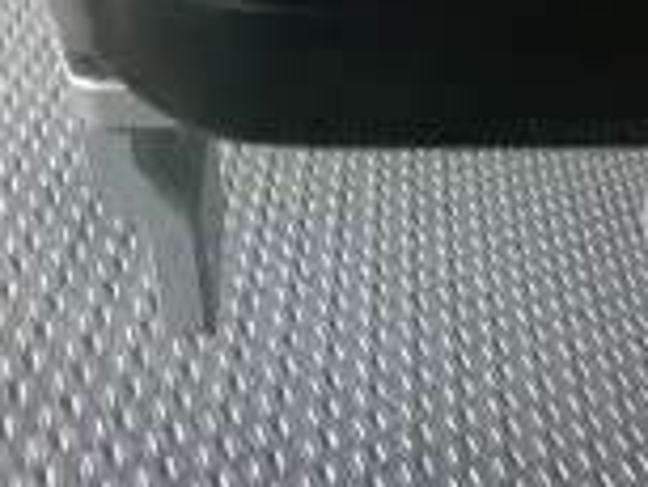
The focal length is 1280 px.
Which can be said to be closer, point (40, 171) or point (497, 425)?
point (497, 425)

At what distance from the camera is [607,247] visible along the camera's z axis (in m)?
0.723

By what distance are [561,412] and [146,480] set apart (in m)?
0.203

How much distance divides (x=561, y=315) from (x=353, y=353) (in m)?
0.134

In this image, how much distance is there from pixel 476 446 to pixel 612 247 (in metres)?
0.229

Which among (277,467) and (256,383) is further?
(256,383)

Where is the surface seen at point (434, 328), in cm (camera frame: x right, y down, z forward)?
(5.2, 4.0, 60.2)

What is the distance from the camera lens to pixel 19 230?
1.872ft

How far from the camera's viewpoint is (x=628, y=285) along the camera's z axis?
0.694m

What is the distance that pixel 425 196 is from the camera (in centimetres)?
71.1

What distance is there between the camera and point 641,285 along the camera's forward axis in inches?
27.47

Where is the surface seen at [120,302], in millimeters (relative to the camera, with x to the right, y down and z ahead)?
(-86, 25, 547)

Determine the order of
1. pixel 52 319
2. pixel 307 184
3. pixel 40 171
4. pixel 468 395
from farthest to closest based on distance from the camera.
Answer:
pixel 307 184
pixel 40 171
pixel 468 395
pixel 52 319

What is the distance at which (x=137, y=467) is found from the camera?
46.7 cm

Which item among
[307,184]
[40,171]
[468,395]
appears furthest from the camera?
[307,184]

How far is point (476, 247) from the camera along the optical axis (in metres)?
0.678

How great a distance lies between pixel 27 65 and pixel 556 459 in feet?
1.180

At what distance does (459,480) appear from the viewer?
0.513 meters

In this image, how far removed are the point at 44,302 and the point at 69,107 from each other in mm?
177

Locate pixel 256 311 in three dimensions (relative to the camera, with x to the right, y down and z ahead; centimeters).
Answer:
(-3.0, 3.0, 57.1)

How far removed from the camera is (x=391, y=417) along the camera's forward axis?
53.4 centimetres

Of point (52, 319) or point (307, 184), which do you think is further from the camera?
point (307, 184)
